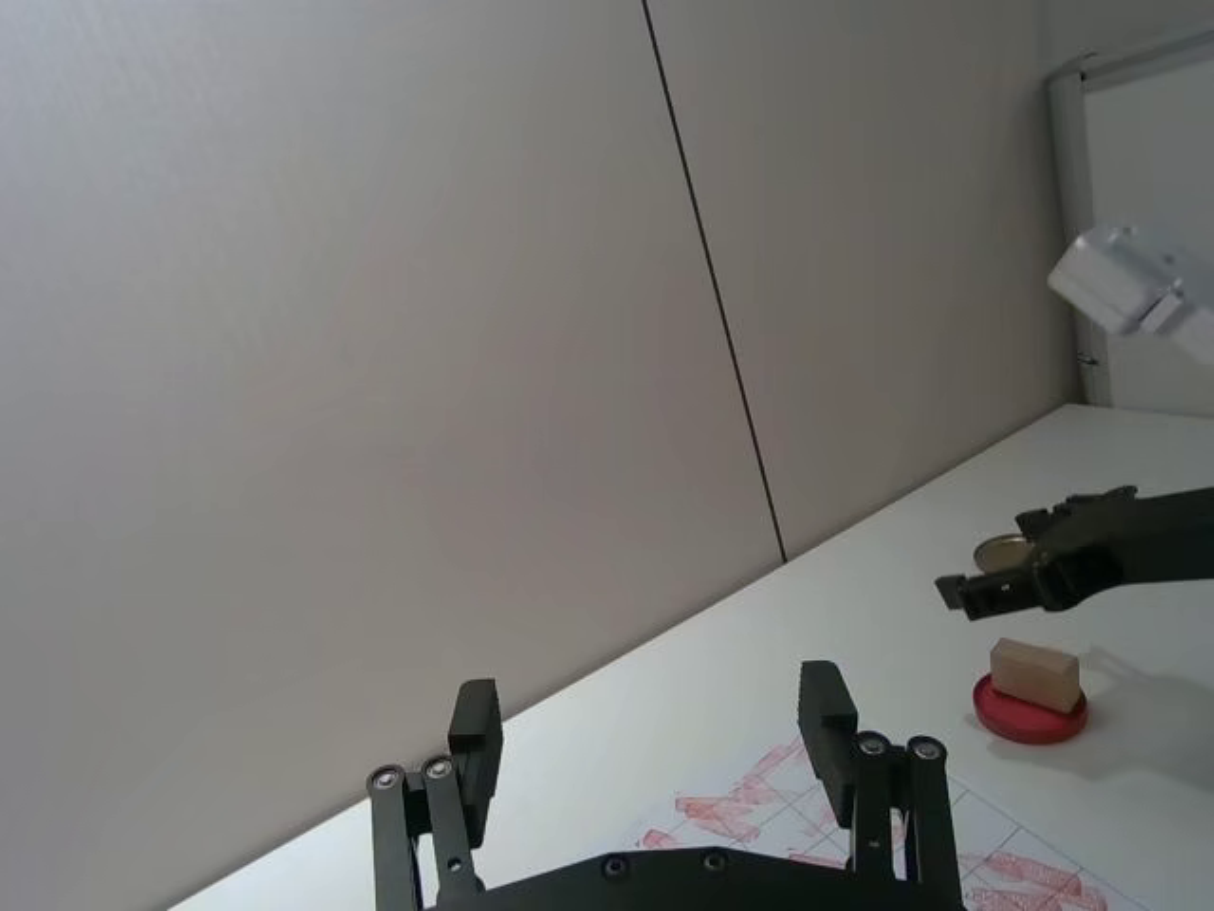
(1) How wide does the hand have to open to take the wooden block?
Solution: Something like 1.3 in.
